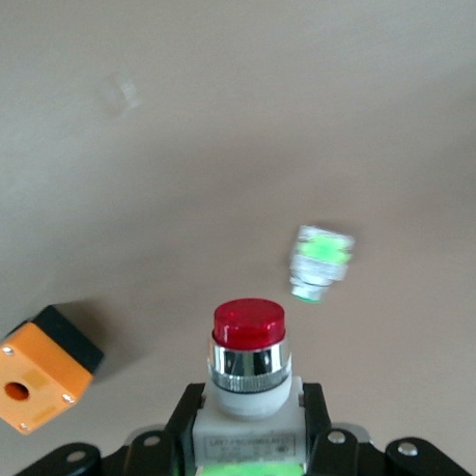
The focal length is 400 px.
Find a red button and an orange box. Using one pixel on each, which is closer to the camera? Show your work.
Red button: pixel (248, 324), depth ≈ 12.4 cm
Orange box: pixel (35, 375), depth ≈ 34.0 cm
Depths: 12.4 < 34.0
Closer to the camera: red button
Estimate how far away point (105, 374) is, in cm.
41.8
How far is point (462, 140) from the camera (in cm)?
32.0
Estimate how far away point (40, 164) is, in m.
0.33
